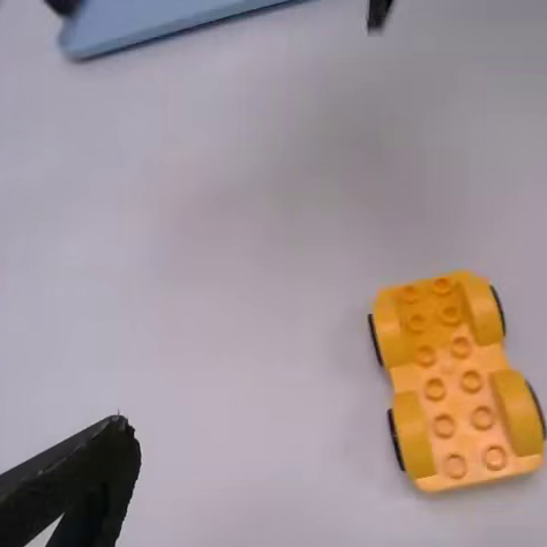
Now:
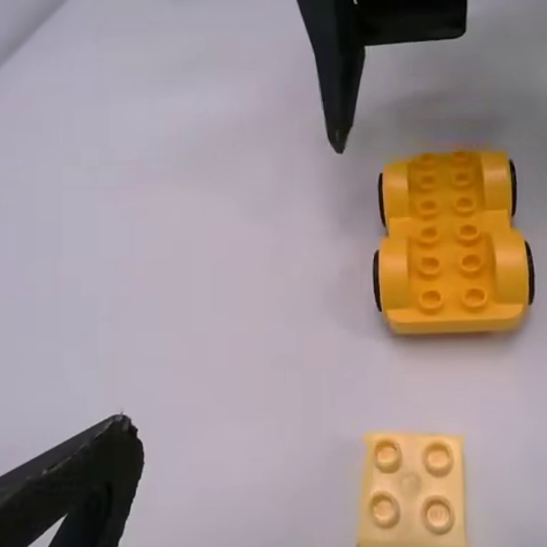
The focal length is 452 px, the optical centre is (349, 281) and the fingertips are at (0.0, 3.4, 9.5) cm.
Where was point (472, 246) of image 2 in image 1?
[479, 395]
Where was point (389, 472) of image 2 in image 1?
out of view
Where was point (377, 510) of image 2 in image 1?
out of view
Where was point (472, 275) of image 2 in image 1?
[487, 429]
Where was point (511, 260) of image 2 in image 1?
[520, 408]
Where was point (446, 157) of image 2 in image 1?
[429, 289]
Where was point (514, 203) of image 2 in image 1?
[504, 331]
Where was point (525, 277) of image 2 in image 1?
[537, 425]
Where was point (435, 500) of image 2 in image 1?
out of view
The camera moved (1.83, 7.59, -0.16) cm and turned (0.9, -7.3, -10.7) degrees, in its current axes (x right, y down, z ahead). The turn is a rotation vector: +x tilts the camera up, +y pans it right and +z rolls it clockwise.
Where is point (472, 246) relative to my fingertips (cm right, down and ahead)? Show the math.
Same point in image 1: (479, 395)
Lens distortion: small
With the camera's turn undone = (479, 395) rotated by (-0.9, 7.3, 10.7) degrees = (519, 436)
Shift in y = 436 - 246 = 190 px
Pixels from centre = 436 - 281 = 155 px
Depth = (focal length * move down - pixels from centre * move ahead) / shift = (452 * 7.59 - 155 * (-0.16)) / 190 = (3430.68 - (-24.8)) / 190 = 3455.48 / 190 = 18.2 cm
Right of the camera = (x - centre x) * depth / focal length = (472 - 349) * 18.2 / 452 = 5.0 cm
Down from the camera = (y - centre y) * depth / focal length = (246 - 281) * 18.2 / 452 = -1.4 cm
Offset = (right, down, depth) - fingertips = (5.0, -1.4, 18.2) - (0.0, 3.4, 9.5) = (5.0, -4.8, 8.7) cm
Would closing now pinch that exact spot? no
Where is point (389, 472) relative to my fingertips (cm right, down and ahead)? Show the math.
Same point in image 1: out of view, so can't triangulate
Depth by eye ~ 14.1 cm
Right of the camera = (x - centre x) * depth / focal length = (389 - 349) * 14.1 / 452 = 1.2 cm
Down from the camera = (y - centre y) * depth / focal length = (472 - 281) * 14.1 / 452 = 6.0 cm
Offset = (right, down, depth) - fingertips = (1.2, 6.0, 14.1) - (0.0, 3.4, 9.5) = (1.2, 2.6, 4.6) cm
Would closing now pinch that exact spot? no
